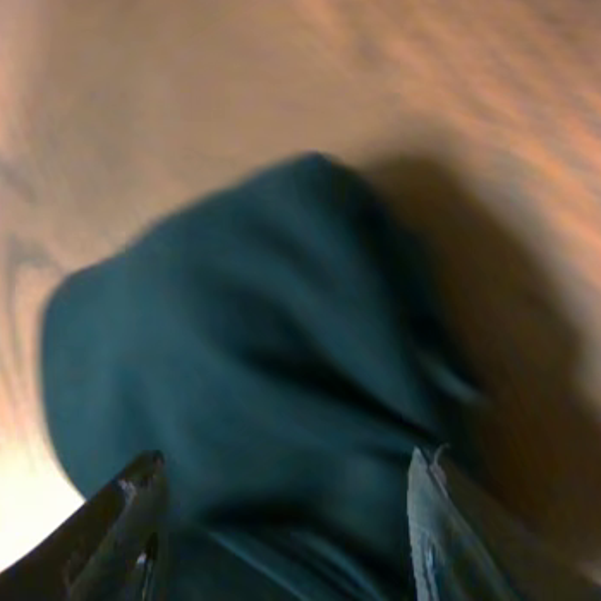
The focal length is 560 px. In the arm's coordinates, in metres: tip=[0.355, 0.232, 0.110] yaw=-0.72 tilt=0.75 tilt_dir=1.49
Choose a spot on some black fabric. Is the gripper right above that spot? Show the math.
Black fabric: at (246, 349)
Spot straight below the gripper: (420, 443)
Error right in the picture ≈ -0.058 m
Error up in the picture ≈ 0.029 m
Picture right, in the arm's axes = (cos(yaw), sin(yaw)) = (cos(-0.72), sin(-0.72)) = (0.752, -0.659)
Picture up, in the arm's axes = (-sin(yaw), cos(yaw)) = (0.659, 0.752)
Move = error right · picture right + error up · picture up = -0.058 · (0.752, -0.659) + 0.029 · (0.659, 0.752) = (-0.025, 0.060) m
Goal = tip + move = (0.355, 0.232) + (-0.025, 0.060) = (0.330, 0.292) m
Distance to move = √((-0.025)² + 0.060²) = 0.065 m
Lined up (within 0.02 m)? 0.065 ≥ 0.02, so no
